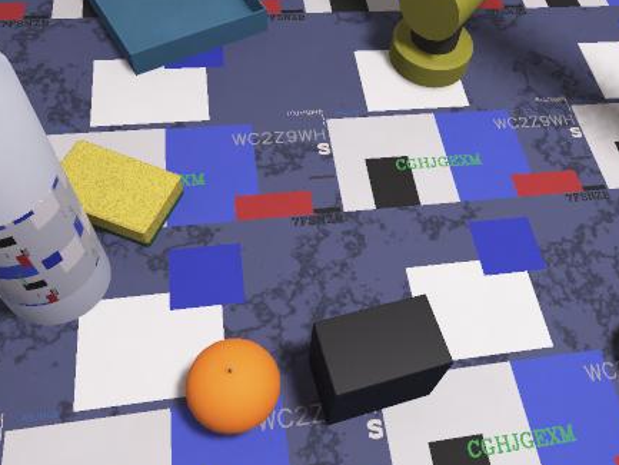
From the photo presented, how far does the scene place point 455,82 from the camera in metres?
0.695

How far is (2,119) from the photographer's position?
0.348 m

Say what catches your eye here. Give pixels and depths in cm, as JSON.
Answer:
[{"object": "sponge", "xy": [122, 192], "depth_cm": 56.8}, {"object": "box", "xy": [376, 358], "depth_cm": 43.5}]

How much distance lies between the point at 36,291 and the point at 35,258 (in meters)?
0.045

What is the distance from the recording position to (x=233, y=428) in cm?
45.0

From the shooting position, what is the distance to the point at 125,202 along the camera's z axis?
563 millimetres

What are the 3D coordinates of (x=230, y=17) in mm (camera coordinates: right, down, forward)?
(-93, -256, 733)

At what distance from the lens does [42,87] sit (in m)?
0.664

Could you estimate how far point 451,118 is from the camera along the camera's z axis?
2.209 feet

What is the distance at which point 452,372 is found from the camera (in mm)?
520

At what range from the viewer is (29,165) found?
15.14 inches

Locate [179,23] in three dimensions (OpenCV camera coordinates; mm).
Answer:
(-151, -244, 722)
